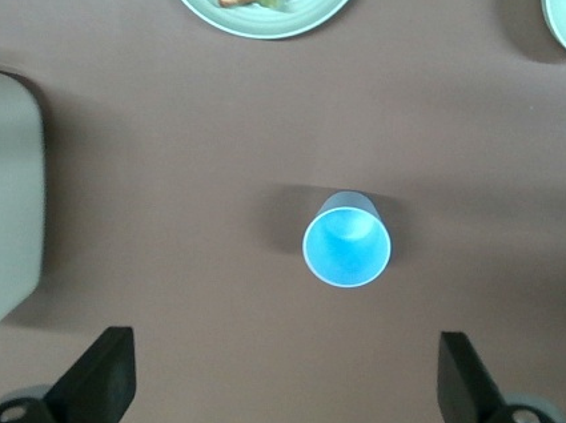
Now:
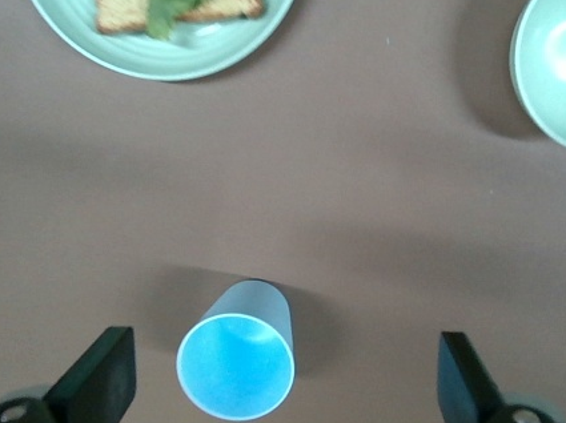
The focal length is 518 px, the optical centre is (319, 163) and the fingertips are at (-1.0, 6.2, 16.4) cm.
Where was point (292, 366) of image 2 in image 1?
[388, 246]
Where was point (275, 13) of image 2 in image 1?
out of view
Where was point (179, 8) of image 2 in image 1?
out of view
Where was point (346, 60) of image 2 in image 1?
[411, 11]
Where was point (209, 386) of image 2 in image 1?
[326, 265]
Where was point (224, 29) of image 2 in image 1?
out of view
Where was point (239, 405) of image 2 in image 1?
[349, 276]
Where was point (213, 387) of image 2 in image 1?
[330, 265]
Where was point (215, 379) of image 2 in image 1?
[329, 261]
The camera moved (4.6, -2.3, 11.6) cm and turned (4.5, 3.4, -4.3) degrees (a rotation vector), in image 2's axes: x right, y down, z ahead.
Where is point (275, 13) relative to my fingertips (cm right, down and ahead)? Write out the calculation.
Match in image 1: out of view, so can't triangulate
Depth by eye ≈ 36.3 cm
Right of the camera = (x - centre x) · depth / focal length = (275 - 319) · 36.3 / 518 = -3.1 cm
Down from the camera = (y - centre y) · depth / focal length = (13 - 163) · 36.3 / 518 = -10.5 cm
Offset = (right, down, depth) - fingertips = (-3.1, -10.5, 36.3) - (-1.0, 6.2, 16.4) = (-2.1, -16.7, 19.9) cm
Would the fingertips close on that exact spot? no
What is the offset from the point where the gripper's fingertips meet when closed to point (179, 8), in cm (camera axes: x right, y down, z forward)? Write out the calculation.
Match in image 1: out of view, so can't triangulate
Depth by eye ≈ 34.1 cm
Right of the camera = (x - centre x) · depth / focal length = (179 - 319) · 34.1 / 518 = -9.2 cm
Down from the camera = (y - centre y) · depth / focal length = (8 - 163) · 34.1 / 518 = -10.2 cm
Offset = (right, down, depth) - fingertips = (-9.2, -10.2, 34.1) - (-1.0, 6.2, 16.4) = (-8.2, -16.4, 17.7) cm
Would the fingertips close on that exact spot? no
